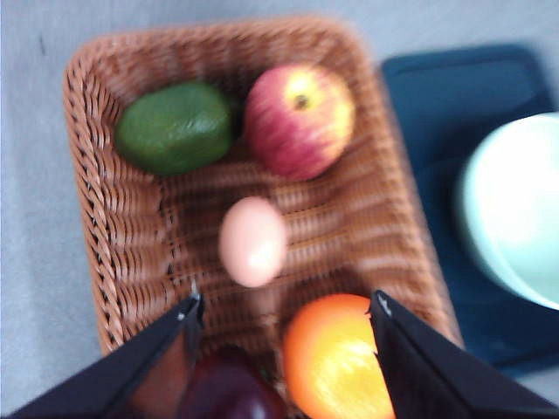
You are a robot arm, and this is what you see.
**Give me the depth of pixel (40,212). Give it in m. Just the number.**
0.282

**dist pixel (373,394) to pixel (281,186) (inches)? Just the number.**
6.0

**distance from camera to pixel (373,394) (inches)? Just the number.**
8.7

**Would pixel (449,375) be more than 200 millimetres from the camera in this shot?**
No

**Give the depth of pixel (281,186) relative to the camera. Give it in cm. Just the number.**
29.8

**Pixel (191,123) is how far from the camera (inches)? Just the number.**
9.6

